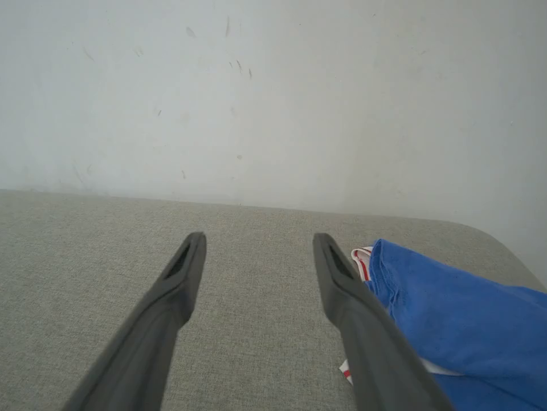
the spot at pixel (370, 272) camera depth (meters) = 0.302
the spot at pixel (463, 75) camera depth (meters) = 0.436
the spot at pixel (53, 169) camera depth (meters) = 0.631
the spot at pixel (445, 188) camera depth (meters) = 0.537
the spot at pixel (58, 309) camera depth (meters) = 0.264
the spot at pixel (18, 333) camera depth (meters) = 0.240
